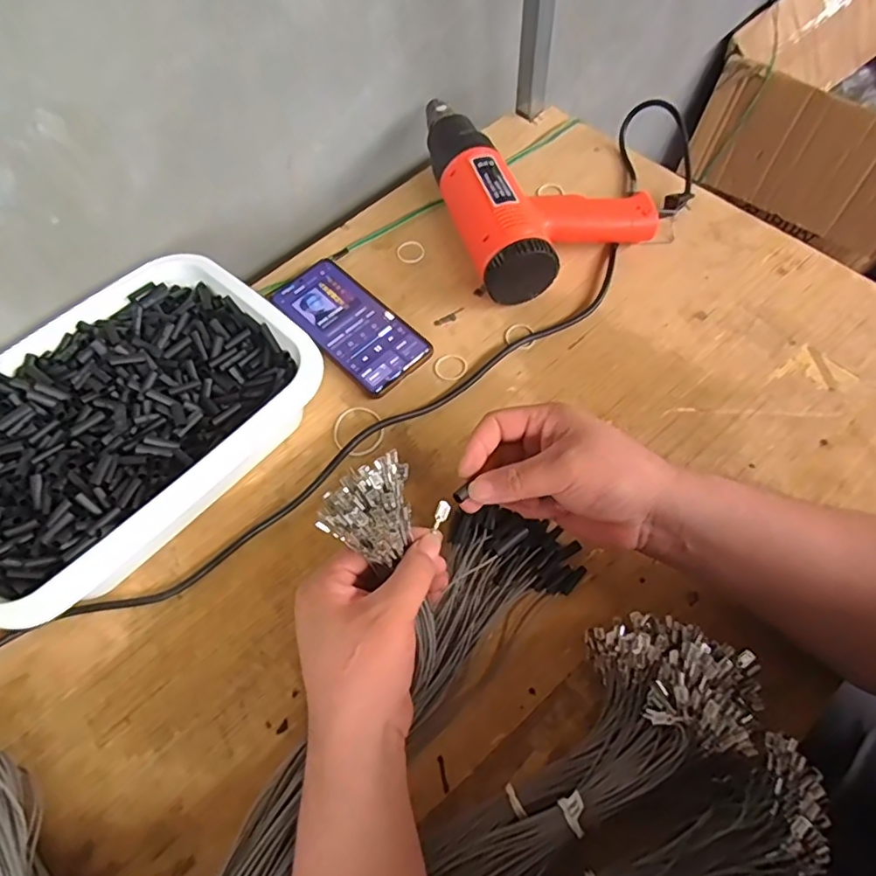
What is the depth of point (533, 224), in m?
0.555
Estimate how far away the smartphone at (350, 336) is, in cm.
55.1
